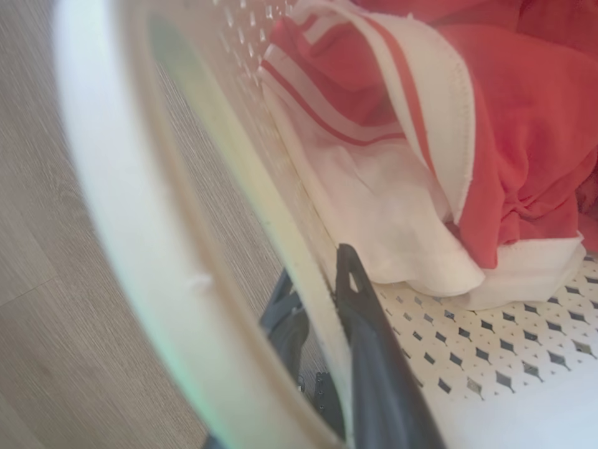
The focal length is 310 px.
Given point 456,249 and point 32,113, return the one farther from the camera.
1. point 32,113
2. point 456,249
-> 1.
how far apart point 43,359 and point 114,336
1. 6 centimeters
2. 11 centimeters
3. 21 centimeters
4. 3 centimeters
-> 2.
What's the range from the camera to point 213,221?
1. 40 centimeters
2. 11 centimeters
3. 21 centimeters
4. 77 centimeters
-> 1.
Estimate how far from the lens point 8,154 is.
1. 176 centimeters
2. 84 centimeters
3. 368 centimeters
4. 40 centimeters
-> 4.
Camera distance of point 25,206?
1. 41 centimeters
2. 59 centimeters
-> 1.
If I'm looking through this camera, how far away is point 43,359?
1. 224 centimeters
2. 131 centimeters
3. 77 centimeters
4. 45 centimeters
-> 4.
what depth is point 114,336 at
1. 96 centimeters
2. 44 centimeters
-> 2.
